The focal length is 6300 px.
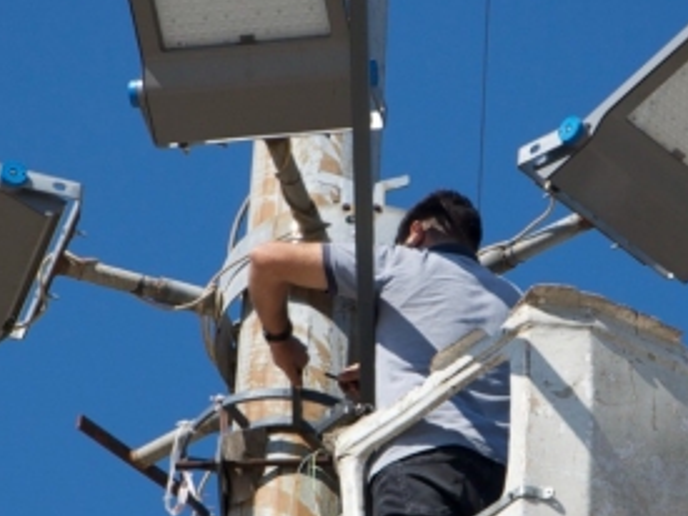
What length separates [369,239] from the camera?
51.9 feet

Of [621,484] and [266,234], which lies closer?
[621,484]

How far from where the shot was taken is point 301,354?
17.0m

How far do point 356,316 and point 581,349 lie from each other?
2.03 meters

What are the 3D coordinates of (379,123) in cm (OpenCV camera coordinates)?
(9, -35, 1668)

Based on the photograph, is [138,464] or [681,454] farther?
[138,464]

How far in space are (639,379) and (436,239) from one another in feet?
8.34

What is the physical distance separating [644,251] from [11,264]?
1783 millimetres

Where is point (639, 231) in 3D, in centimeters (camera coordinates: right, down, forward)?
(83, -7, 1770)

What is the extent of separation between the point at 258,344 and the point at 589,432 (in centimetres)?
337

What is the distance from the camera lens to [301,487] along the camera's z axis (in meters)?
17.1

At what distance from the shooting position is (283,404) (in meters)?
17.4

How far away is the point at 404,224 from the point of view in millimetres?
17457

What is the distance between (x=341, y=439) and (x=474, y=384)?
17.0 inches

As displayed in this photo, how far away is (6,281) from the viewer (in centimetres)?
1761

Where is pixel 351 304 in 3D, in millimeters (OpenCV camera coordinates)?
(21, 127, 17345)

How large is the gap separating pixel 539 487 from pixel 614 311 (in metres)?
0.75

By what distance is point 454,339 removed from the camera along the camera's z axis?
16.2 meters

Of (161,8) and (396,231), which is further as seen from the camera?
(396,231)

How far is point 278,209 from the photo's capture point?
1845 centimetres

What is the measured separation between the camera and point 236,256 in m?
18.1
